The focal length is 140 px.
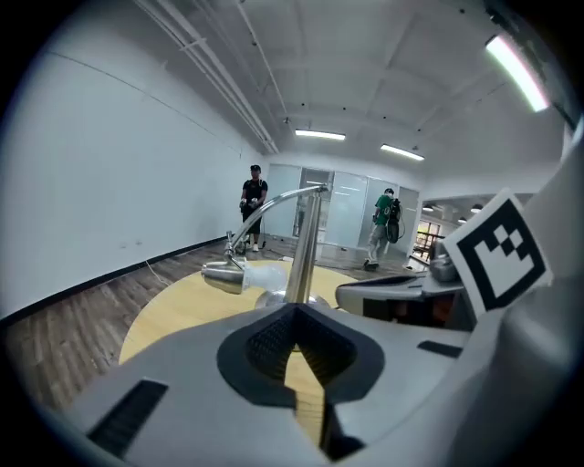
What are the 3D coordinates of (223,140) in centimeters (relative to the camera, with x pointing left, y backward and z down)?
(150.3, -237.4, -200.1)

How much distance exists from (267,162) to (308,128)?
176.1 centimetres

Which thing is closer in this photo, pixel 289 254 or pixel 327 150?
pixel 289 254

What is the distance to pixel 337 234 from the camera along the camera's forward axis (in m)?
4.382

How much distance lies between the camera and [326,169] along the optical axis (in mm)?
4160

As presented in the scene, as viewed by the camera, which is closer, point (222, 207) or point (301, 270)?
point (301, 270)

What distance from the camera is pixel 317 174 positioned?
4.250 metres

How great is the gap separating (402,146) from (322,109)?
2783 millimetres

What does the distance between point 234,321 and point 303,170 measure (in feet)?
15.623

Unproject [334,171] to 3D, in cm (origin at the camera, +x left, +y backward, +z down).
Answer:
(-128.3, -412.3, -206.5)

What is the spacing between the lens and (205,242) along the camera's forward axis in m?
2.521

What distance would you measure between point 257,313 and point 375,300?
0.355 feet

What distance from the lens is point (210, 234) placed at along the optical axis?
2642 millimetres

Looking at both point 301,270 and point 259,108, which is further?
point 259,108

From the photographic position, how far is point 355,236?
427.3cm

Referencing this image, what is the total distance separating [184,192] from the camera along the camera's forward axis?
1.840 metres

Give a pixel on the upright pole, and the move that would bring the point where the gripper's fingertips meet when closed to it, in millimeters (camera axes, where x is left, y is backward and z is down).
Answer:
(303, 245), offset (-6, -110, -36)

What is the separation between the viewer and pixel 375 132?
3.176 meters
